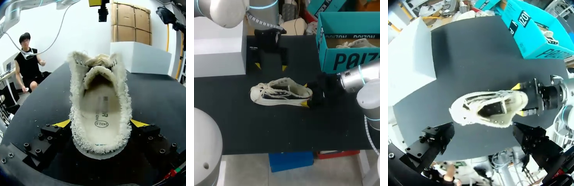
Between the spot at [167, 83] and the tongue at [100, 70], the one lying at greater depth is the spot at [167, 83].
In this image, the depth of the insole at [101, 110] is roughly 0.118 meters.
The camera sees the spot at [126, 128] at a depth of 0.074 meters.
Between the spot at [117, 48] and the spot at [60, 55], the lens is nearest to the spot at [117, 48].
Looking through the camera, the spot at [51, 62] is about 1.430 meters away.
